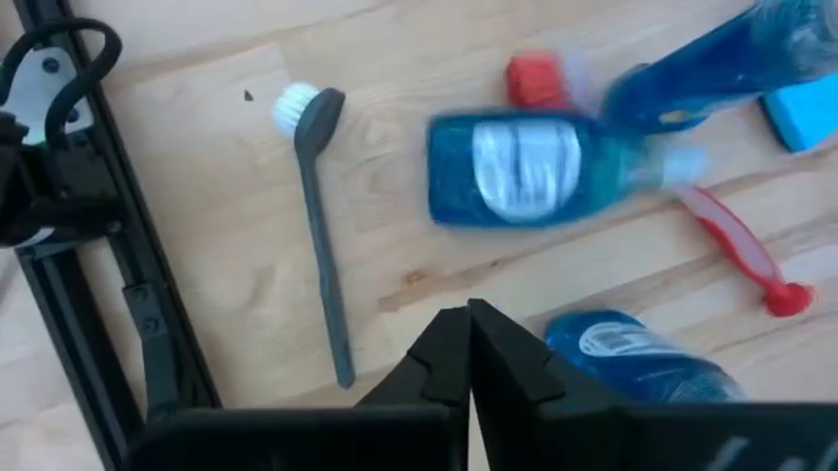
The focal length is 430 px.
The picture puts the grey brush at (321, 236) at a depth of 289 mm.
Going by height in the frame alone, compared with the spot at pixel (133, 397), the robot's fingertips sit higher.
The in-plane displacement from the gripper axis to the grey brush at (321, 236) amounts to 80 mm to the left and 41 mm down.
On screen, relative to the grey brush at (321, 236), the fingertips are lower.
